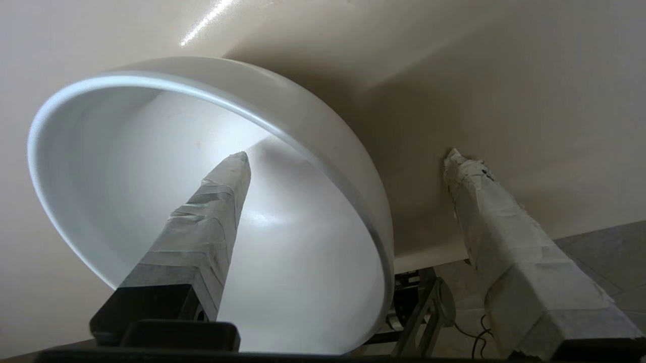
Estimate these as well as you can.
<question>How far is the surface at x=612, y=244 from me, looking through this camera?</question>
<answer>46in.</answer>
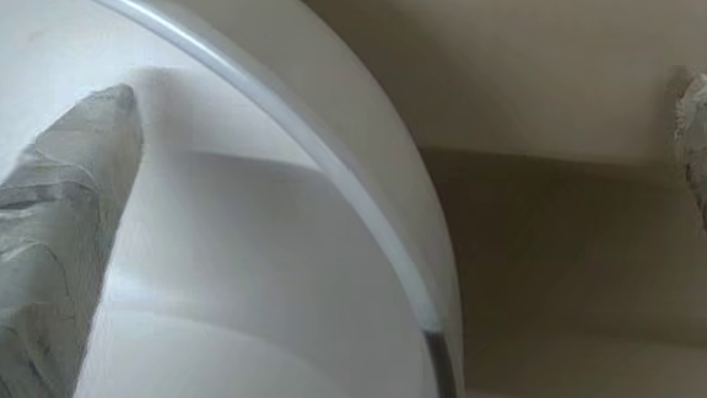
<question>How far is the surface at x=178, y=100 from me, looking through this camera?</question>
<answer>5in.</answer>
